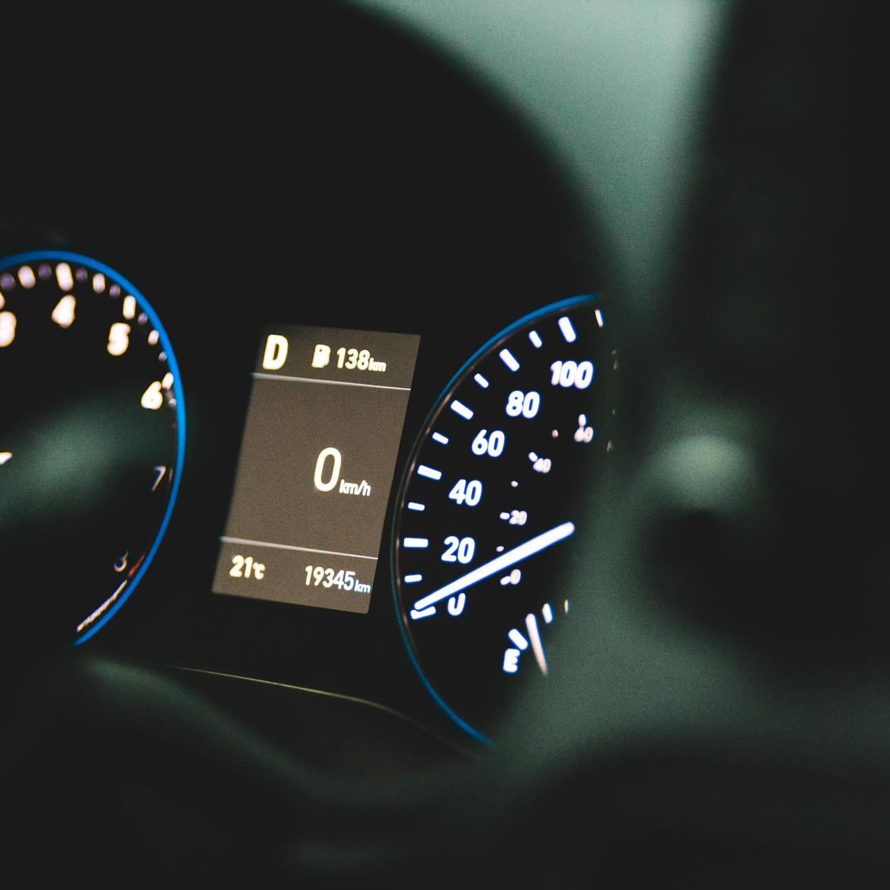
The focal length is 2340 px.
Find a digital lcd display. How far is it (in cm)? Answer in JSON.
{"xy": [315, 466], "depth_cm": 59.8}
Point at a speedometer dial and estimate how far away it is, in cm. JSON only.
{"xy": [502, 509], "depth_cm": 57.3}
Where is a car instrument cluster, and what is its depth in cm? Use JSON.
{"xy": [297, 474], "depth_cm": 59.9}
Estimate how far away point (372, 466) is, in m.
0.59
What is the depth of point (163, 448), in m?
0.60
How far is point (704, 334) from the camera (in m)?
0.36
